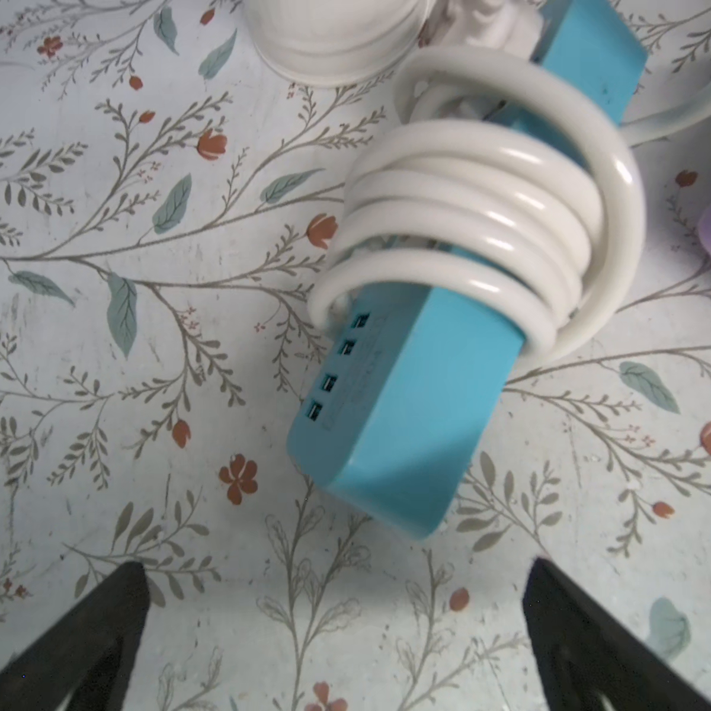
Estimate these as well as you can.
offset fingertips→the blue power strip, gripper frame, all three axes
16 millimeters to the right / 38 millimeters up / 16 millimeters forward
